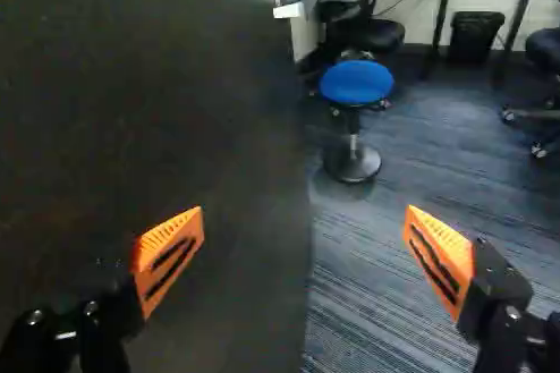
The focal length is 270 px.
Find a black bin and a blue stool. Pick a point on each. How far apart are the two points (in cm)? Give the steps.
Black bin: at (476, 36), depth ~ 215.3 cm
Blue stool: at (355, 81), depth ~ 116.6 cm
Offset across the image ~ 133.8 cm
Depth offset = 215.3 - 116.6 = 98.7 cm
Straight-line distance = sqrt(offset across the image**2 + depth offset**2) = sqrt(133.8**2 + 98.7**2) = 166.3 cm
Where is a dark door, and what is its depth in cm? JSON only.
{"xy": [138, 51], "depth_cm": 17.7}
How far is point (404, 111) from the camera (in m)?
1.90
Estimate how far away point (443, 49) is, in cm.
251.8
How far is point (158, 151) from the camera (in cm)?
19.8
